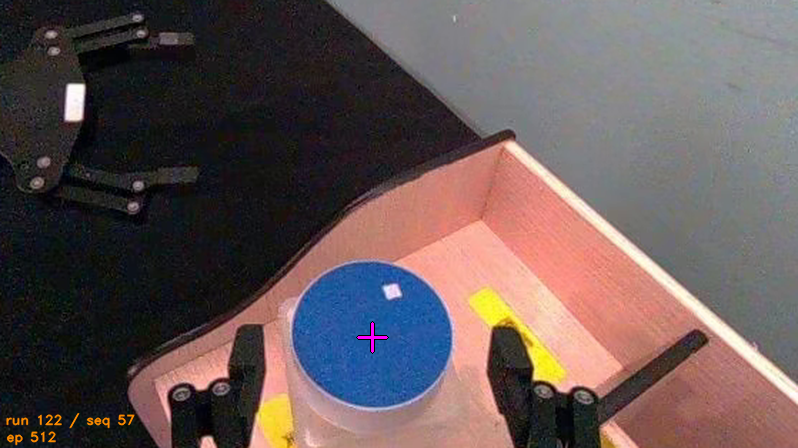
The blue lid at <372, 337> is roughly 4.9cm across.
